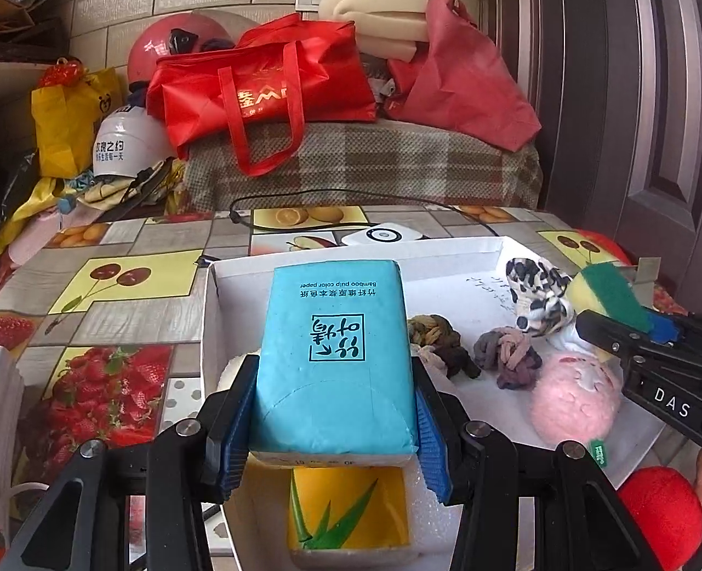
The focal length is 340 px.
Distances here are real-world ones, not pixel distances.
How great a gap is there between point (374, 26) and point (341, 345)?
687 millimetres

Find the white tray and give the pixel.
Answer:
[211,309]

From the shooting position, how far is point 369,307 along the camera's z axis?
0.11m

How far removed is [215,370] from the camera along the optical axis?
0.17 m

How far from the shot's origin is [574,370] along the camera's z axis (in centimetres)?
15.9

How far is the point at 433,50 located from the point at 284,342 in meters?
0.61

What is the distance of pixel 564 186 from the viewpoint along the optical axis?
0.66m

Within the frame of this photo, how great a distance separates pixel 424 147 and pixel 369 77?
0.26 m

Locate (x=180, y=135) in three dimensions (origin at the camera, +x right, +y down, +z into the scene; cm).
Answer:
(-28.2, -25.2, 47.4)

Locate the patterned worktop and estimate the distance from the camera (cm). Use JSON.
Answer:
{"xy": [126, 304], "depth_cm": 25.4}

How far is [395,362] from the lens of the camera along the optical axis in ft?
0.32

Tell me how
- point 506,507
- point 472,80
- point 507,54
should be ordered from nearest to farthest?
point 506,507
point 472,80
point 507,54

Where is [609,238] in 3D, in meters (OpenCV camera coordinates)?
(0.641, -0.114, 0.648)

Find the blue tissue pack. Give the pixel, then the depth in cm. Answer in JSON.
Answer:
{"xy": [332, 359], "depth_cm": 9.8}

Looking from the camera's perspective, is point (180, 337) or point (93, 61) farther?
point (93, 61)

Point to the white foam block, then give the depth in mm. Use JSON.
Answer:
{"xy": [422, 522], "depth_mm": 101}

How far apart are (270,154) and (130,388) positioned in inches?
17.52

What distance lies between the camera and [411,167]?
0.59 m

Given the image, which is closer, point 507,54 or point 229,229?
point 229,229

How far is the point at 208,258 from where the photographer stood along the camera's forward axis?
0.34m

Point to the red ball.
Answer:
(662,506)

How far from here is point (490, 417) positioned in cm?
18.0
